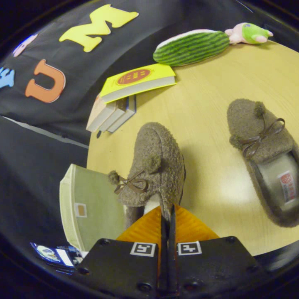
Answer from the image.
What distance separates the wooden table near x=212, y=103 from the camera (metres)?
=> Roughly 0.290 m from the viewpoint.
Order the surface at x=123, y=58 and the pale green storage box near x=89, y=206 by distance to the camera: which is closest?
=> That would be the pale green storage box near x=89, y=206.
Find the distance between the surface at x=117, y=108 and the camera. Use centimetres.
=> Somewhere near 47.6 cm.
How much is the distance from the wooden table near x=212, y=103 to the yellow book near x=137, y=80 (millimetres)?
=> Around 277 mm.
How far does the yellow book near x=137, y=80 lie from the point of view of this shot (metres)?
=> The yellow book near x=137, y=80 sits about 0.419 m away.
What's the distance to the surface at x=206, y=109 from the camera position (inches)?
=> I'd say 11.7 in.
